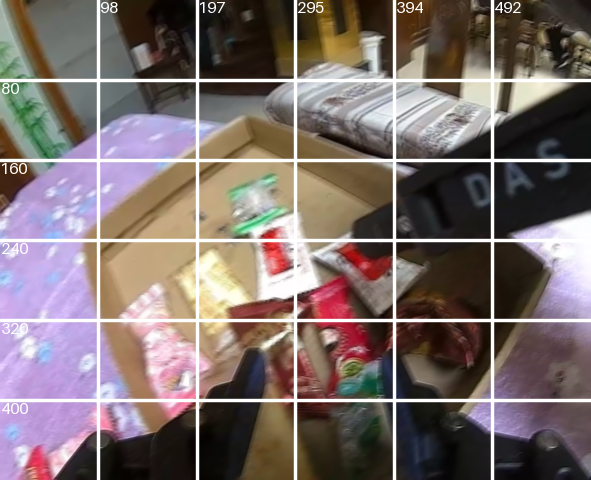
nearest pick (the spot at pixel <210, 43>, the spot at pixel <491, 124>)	the spot at pixel <491, 124>
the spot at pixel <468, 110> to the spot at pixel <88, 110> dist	434.3 centimeters
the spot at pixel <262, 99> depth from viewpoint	235.0 centimeters
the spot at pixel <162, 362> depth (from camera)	17.9 centimeters
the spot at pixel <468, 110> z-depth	63.3 centimeters
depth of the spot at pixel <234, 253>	24.2 centimeters
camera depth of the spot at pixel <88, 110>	335.8 centimeters
